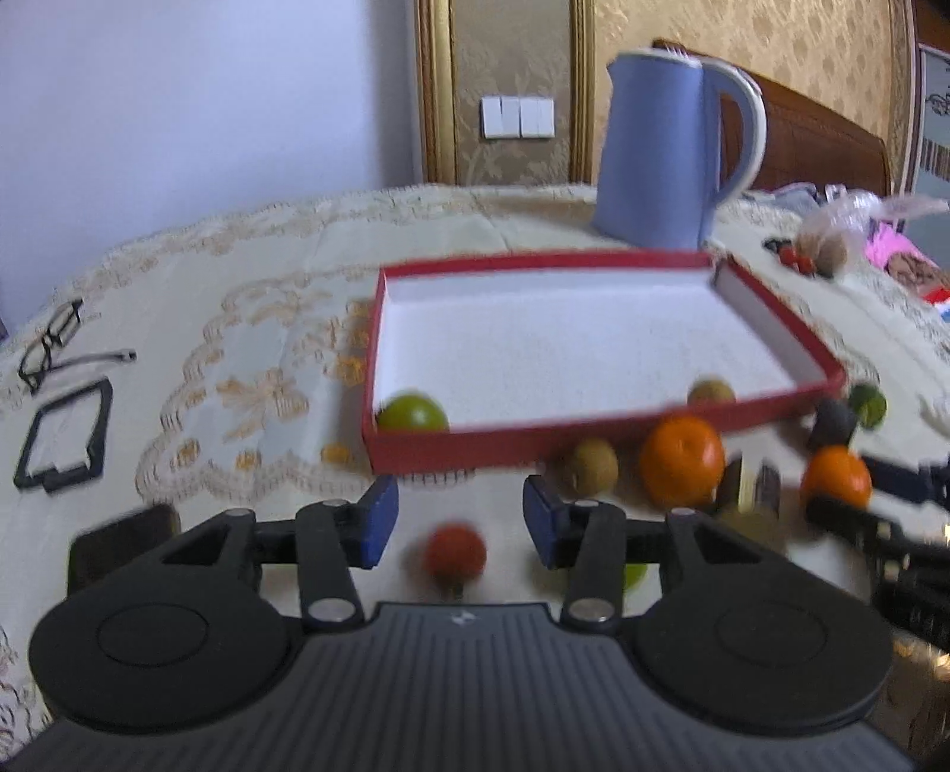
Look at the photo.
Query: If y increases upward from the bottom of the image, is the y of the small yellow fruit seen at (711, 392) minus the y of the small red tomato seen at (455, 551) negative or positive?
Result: positive
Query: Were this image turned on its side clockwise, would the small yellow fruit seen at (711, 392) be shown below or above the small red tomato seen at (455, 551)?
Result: below
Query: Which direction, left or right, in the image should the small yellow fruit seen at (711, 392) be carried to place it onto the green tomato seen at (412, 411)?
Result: left
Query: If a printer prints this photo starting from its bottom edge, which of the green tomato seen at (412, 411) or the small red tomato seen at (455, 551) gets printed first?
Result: the small red tomato
